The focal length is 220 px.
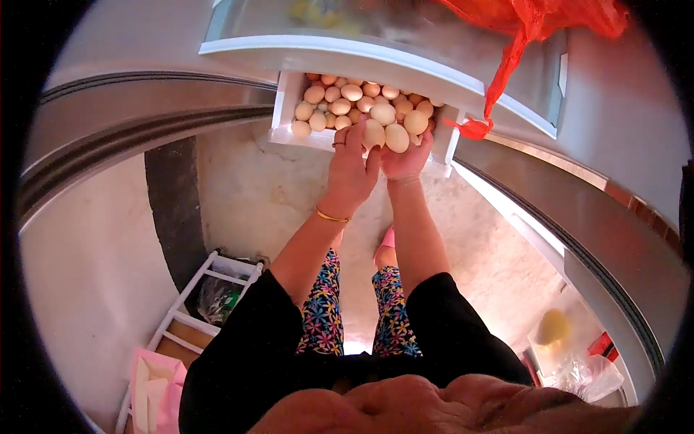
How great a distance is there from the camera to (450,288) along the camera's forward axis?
0.317 m

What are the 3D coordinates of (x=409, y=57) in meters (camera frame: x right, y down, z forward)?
(0.041, -0.130, 0.145)

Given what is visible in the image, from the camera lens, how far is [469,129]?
0.231m

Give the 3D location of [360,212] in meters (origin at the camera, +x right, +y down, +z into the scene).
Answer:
(0.007, -0.016, 0.897)

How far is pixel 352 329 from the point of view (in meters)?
1.176

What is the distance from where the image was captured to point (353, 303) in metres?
1.092

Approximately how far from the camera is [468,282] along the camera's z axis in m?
1.057

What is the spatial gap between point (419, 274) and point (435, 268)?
0.028 meters

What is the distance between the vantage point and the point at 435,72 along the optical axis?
0.492 feet

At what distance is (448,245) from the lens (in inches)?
36.58

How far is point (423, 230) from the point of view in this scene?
0.361 meters

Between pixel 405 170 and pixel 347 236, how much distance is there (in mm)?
602

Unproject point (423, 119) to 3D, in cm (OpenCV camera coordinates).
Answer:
(15.7, -23.7, 49.4)

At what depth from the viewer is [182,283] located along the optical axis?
663 mm
